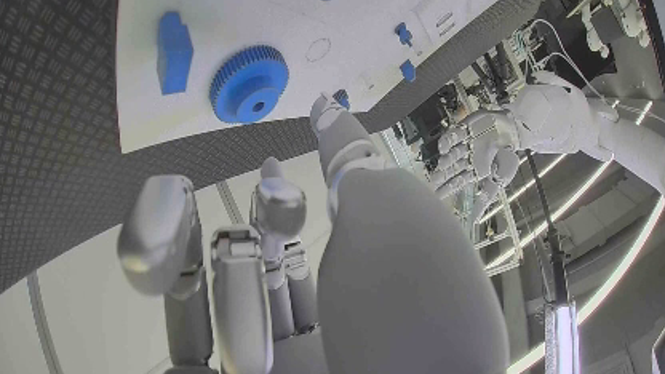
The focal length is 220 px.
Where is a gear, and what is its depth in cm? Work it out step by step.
Pixel: (248, 85)
Endpoints: (218, 117), (280, 55)
Size in pixels = sqrt((280 - 218)^2 + (117 - 55)^2) = 88 px
True size ≈ 5.7 cm
Distance from the camera = focal length * true size / size in pixels = 220 * 5.7 / 88 = 14.2 cm
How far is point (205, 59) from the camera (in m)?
0.11
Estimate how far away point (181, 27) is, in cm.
7.0
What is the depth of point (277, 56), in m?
0.14
